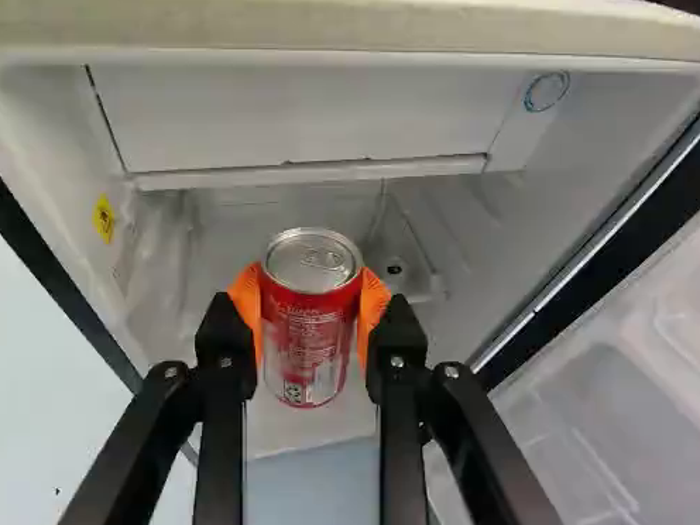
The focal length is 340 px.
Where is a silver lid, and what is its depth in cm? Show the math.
Location: (308, 258)
Opposite edges: (264, 260), (361, 260)
Span in pixels = 361 − 264 = 97 px
Real span ≈ 5.2 cm
Distance from the camera = focal length × real span / span in pixels = 340 × 5.2 / 97 = 18.2 cm
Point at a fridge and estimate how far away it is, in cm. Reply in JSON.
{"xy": [528, 154], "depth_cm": 33.7}
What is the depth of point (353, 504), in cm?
63.9
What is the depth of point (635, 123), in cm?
24.3
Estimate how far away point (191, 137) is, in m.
0.255
